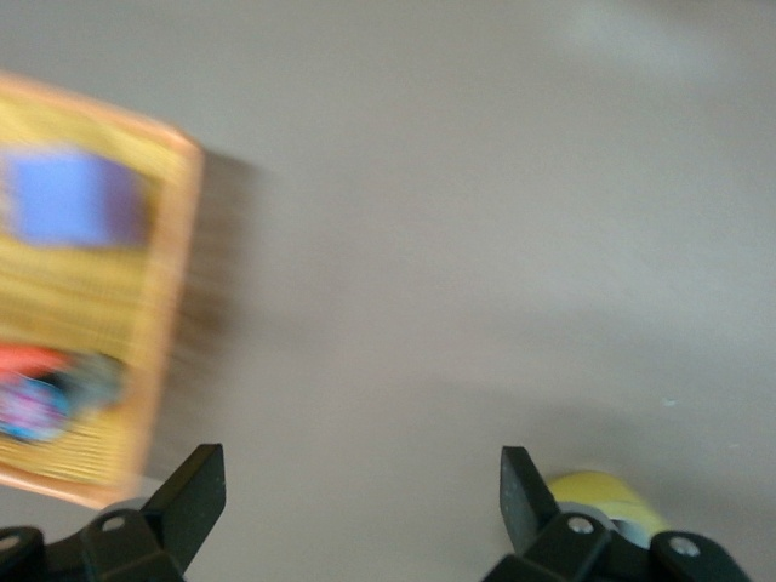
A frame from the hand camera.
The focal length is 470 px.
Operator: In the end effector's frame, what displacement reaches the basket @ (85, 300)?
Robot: 0.247 m to the left, 0.039 m up and 0.230 m forward
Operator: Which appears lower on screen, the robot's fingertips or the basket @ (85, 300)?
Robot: the robot's fingertips
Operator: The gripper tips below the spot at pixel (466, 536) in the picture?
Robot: no
